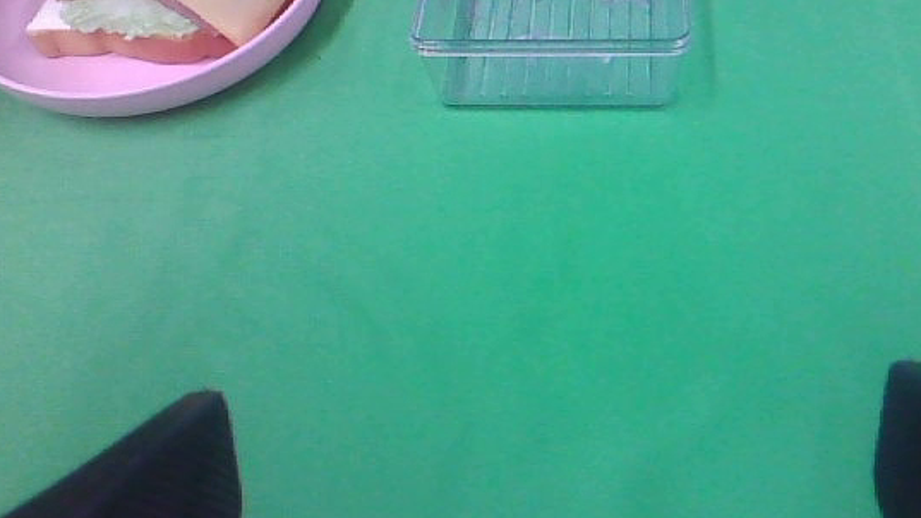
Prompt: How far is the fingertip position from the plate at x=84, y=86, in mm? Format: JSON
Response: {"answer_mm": 418}

